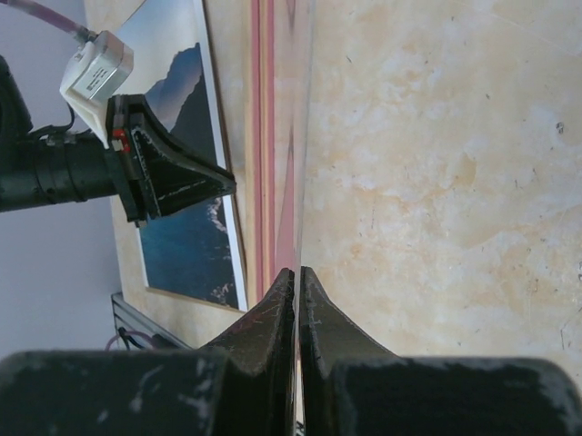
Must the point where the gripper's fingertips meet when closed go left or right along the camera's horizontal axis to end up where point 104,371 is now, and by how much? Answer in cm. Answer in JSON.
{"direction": "left", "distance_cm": 1.8}

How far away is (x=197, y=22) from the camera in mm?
442

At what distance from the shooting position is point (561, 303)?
8.56 inches

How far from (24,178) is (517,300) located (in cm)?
37.2

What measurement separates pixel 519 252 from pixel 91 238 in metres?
0.77

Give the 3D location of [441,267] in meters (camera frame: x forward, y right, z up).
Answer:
(0.271, 0.106, -0.035)

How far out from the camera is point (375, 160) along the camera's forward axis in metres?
0.30

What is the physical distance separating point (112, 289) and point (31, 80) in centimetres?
41.8

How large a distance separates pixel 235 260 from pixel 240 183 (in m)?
0.09

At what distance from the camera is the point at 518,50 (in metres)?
0.21

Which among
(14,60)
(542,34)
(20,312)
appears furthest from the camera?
(20,312)

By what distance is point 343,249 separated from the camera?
337 millimetres

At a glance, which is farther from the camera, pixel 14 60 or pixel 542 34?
pixel 14 60

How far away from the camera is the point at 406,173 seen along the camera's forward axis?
0.28 meters

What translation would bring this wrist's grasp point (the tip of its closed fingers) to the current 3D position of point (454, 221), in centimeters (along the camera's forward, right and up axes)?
(11.0, 10.7, 1.9)

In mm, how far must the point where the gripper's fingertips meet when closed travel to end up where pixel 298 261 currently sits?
234

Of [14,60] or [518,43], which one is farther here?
[14,60]

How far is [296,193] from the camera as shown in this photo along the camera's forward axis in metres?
0.37

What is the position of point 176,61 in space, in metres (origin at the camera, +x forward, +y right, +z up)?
(0.486, -0.139, 0.192)

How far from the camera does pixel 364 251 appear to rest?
0.32 metres

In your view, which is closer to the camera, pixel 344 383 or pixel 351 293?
pixel 344 383

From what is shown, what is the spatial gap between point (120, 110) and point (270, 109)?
0.433ft

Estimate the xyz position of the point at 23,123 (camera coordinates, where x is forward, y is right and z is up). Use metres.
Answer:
(0.313, -0.208, 0.074)

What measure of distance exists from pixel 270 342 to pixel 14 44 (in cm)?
81.2

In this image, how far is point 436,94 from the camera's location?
25.4 cm

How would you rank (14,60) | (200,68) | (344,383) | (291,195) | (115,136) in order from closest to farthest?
(344,383) < (115,136) < (291,195) < (200,68) < (14,60)

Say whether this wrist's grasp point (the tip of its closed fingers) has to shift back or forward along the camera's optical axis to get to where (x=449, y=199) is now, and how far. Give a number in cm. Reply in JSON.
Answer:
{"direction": "forward", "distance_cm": 11.0}
